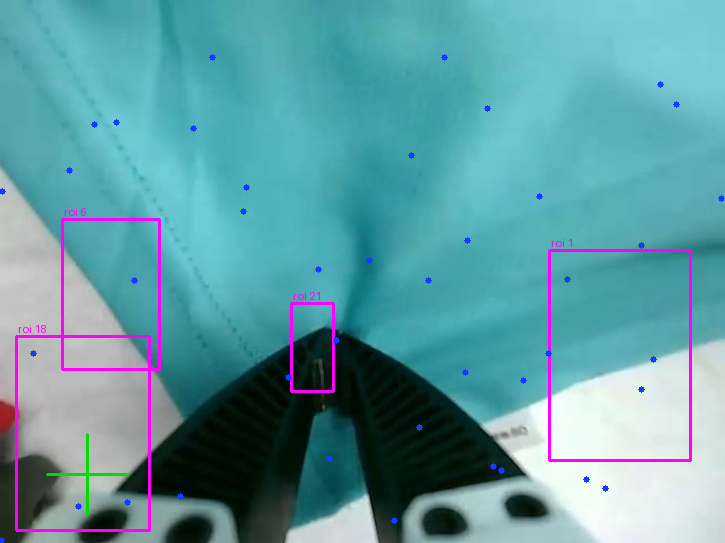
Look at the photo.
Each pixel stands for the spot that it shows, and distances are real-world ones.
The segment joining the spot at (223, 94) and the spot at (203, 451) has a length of 8 cm.
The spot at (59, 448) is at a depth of 13 cm.
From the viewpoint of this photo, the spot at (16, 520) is 12 cm away.
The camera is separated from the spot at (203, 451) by 9 cm.
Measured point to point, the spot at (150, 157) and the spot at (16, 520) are 9 cm apart.
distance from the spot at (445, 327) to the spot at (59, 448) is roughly 10 cm
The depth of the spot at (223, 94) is 11 cm.
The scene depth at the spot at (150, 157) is 12 cm.
